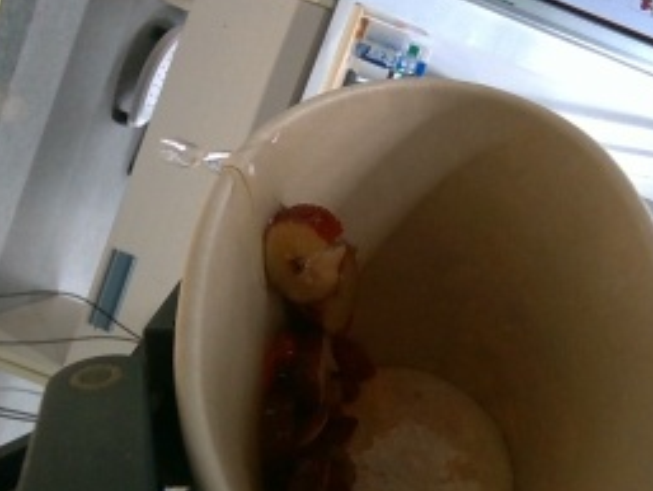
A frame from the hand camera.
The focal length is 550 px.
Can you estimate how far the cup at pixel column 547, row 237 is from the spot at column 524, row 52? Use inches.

about 56.8 inches

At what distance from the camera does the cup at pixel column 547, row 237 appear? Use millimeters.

about 98 millimeters

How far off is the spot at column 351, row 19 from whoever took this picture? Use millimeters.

about 1402 millimeters

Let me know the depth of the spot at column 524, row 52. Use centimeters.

about 137.2 centimeters

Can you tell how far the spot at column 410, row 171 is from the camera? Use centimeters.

about 11.1 centimeters

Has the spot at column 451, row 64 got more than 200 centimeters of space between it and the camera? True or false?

false

